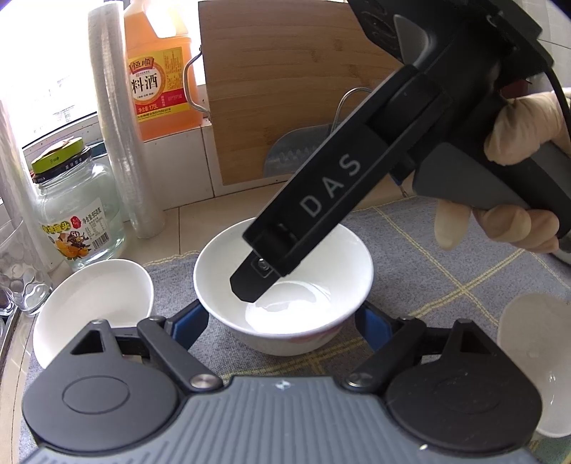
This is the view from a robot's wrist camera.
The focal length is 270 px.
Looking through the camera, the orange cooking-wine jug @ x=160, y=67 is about 10.4 in away.
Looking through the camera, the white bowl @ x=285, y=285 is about 7.7 in away.
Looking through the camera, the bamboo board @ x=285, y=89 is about 10.7 in away.
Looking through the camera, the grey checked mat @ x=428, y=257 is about 9.5 in away.
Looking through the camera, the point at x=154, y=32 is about 9.4 in away.
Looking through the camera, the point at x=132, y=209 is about 11.4 in away.
